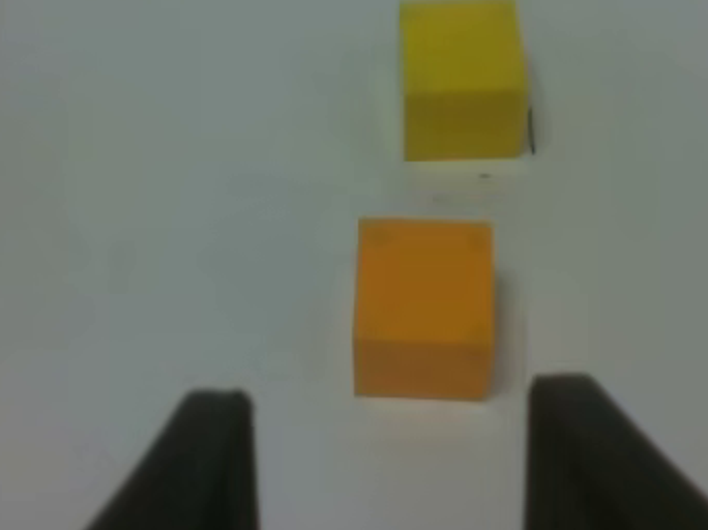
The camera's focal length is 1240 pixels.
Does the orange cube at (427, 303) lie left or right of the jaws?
right
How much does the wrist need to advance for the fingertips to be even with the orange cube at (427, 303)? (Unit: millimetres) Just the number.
216
